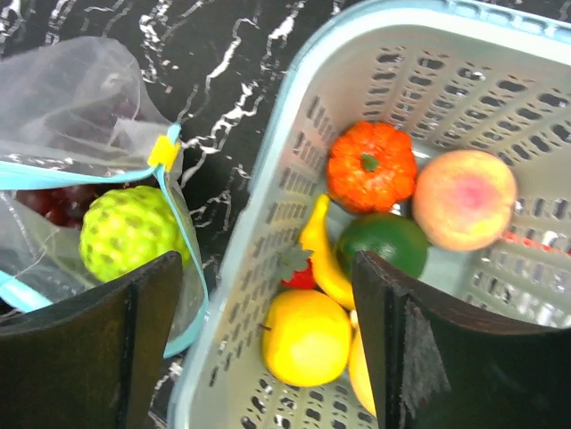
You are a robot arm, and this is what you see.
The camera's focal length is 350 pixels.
**Check whether the distance from the camera to the point at 405,151 is below 20 centimetres. Write 1 for yes and 0 for no.**
0

**Distance between the point at 156,79 and the point at 501,284 please
Measure in centimeters. Roughly is fine. Reply in plain English.**
About 37 centimetres.

**What's the front-to-back distance from the point at 383,383 to the point at 478,42, relative to the camera (centimeters)? Roughly is fine. Reply in plain English.**
It's 5 centimetres deeper.

